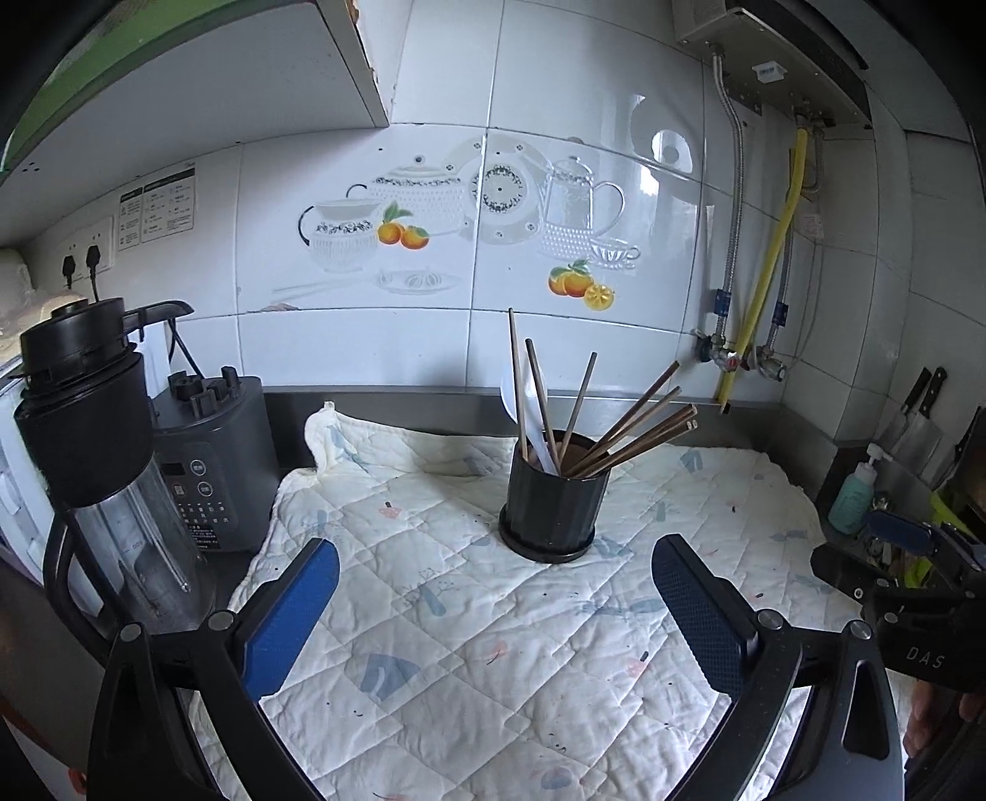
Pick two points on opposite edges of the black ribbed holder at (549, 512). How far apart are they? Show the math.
True size ≈ 9.7 cm
Opposite edges: (507, 498), (595, 520)
Size in pixels = sqrt((595 - 507)^2 + (520 - 498)^2) = 91 px
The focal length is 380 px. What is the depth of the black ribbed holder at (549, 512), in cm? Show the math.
Depth = focal length * true size / size in pixels = 380 * 9.7 / 91 = 40.5 cm
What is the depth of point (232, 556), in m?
0.333
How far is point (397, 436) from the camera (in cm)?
50.8
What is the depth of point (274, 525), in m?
0.387
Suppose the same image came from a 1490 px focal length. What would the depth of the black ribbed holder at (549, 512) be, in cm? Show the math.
Depth = focal length * true size / size in pixels = 1490 * 9.7 / 91 = 158.8 cm
